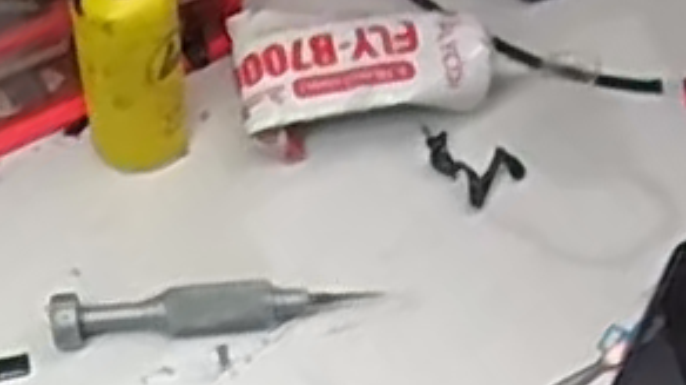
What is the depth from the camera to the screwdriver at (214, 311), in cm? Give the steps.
Opposite edges: (48, 319), (383, 294)
Actual size across the line of sight ≈ 11.2 cm
Size in pixels = √((383 − 48)² + (319 − 294)²) = 336 px
Focal length ≈ 1410 px
Distance from the camera = focal length × actual size / size in pixels = 1410 × 11.2 / 336 = 47.0 cm
